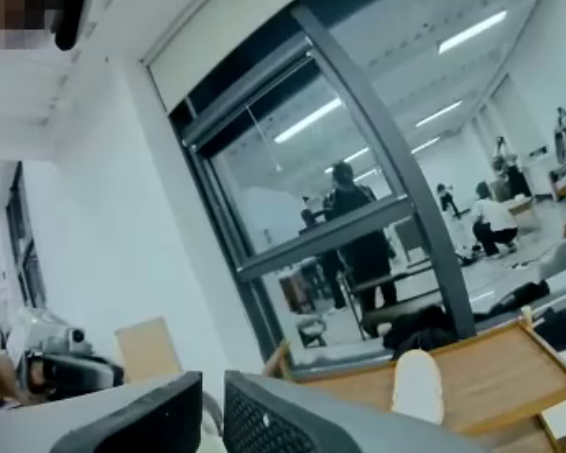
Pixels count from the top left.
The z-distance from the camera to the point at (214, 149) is 1349mm.
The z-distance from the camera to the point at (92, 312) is 1433mm.
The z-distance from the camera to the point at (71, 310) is 1601mm.
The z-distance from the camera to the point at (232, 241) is 1265mm.
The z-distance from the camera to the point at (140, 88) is 1230mm.
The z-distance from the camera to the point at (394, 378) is 571mm.
